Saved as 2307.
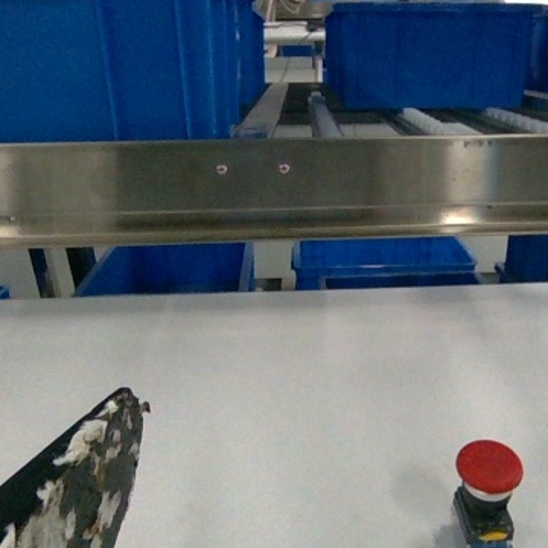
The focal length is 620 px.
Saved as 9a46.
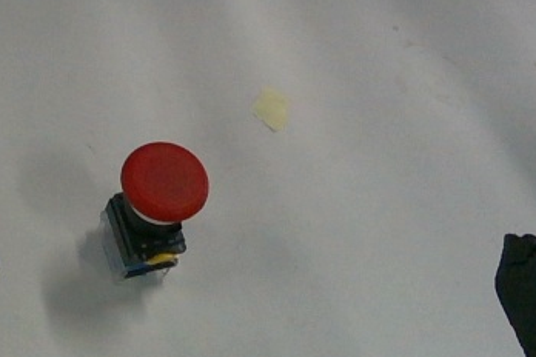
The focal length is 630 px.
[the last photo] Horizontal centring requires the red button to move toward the right.
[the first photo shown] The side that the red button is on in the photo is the right.
